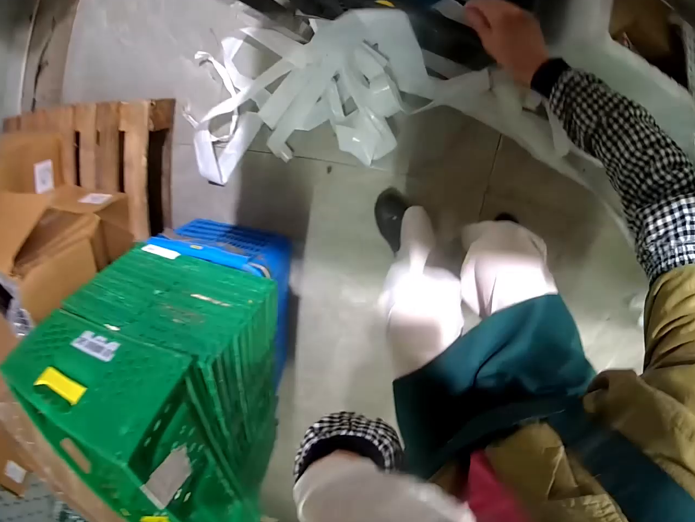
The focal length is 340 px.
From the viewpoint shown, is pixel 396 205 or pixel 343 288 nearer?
pixel 396 205

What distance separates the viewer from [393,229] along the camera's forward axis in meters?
0.908

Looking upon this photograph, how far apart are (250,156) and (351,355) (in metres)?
0.751

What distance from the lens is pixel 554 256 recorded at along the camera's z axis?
0.938 m

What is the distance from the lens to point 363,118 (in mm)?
745

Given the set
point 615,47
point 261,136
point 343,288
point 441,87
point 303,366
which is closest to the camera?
point 615,47

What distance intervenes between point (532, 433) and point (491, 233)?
379mm

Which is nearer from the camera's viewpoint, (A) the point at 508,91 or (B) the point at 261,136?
(A) the point at 508,91

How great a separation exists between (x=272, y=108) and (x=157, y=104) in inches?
14.63

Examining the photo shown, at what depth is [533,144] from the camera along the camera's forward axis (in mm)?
781

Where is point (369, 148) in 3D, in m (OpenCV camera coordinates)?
(0.046, -0.268, 0.781)

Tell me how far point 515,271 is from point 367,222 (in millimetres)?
523

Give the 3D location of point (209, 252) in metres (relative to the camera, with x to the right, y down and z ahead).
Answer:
(-0.332, -0.018, 0.759)

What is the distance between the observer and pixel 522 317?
0.452 m

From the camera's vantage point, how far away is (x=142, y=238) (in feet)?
3.043

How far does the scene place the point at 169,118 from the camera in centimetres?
86.9

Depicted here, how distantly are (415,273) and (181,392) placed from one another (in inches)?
15.97

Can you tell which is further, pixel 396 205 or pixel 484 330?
pixel 396 205

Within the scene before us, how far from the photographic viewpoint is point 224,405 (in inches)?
21.14

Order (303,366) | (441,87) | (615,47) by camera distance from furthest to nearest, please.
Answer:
(303,366) → (441,87) → (615,47)

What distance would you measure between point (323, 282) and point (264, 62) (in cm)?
67.8

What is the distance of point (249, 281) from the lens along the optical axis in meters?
0.693

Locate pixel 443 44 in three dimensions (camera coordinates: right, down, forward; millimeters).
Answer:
(168, -422, 539)
